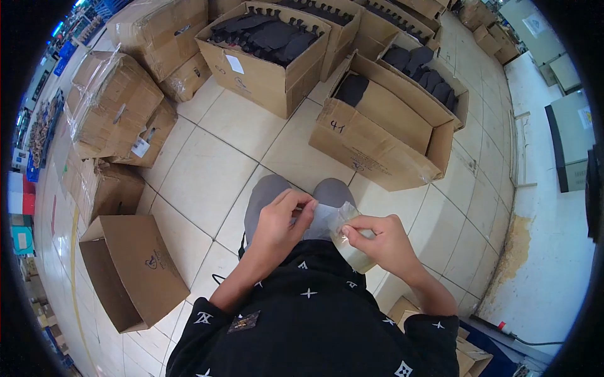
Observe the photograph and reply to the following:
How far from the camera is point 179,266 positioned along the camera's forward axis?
746mm

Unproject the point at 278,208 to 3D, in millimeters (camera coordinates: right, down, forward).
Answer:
(-37, 19, 259)

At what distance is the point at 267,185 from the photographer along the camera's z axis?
0.73 metres

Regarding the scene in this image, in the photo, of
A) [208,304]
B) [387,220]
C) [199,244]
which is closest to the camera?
[387,220]

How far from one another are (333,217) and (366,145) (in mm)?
388

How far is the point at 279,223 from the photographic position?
256 millimetres

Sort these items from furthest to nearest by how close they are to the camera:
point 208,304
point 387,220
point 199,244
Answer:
1. point 199,244
2. point 208,304
3. point 387,220

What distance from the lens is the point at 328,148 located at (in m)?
0.75

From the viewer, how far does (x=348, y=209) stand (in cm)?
30.2

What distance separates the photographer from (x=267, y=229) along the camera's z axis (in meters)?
0.26

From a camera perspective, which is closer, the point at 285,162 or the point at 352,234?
the point at 352,234

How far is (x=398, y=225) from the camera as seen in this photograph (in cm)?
25.5

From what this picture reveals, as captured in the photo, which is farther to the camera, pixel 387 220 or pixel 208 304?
pixel 208 304

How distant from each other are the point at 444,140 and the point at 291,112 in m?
0.66

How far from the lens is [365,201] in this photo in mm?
846

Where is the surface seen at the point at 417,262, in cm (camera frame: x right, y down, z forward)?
(16.6, 10.1, 24.0)

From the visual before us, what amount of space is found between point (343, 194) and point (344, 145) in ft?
0.62

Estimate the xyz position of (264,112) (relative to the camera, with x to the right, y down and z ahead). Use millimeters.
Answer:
(-193, -382, 828)

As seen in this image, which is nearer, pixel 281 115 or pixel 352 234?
pixel 352 234

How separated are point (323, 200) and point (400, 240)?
1.579 ft

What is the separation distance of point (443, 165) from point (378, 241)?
45.4cm

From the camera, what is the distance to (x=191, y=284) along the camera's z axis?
2.438 feet

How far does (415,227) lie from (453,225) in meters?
0.31
